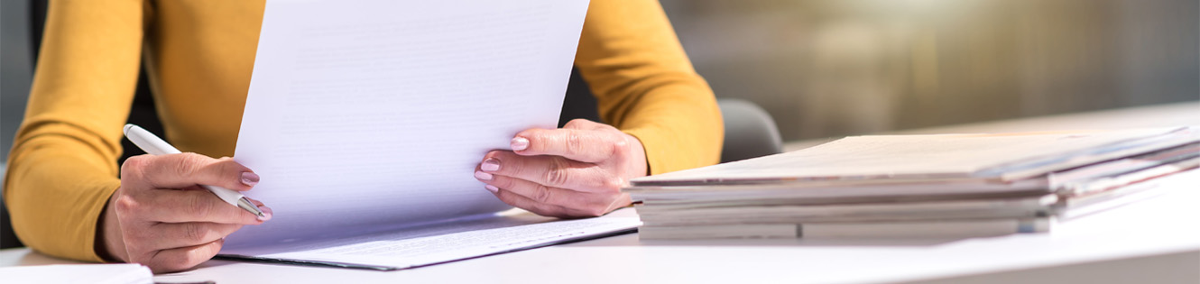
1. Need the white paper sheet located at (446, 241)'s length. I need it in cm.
~29.2 cm
